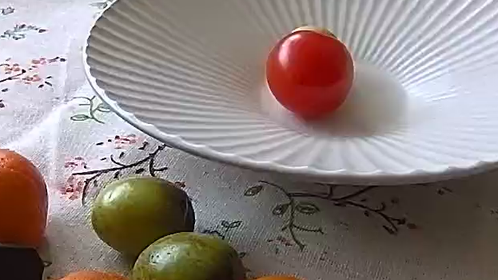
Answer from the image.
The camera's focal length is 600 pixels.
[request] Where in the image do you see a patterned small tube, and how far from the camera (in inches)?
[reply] Patterned small tube not visible
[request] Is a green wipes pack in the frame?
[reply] No
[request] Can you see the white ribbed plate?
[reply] Yes
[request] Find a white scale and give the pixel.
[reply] Not in this picture
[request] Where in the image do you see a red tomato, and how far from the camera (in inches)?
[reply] (310, 74), 9.1 inches
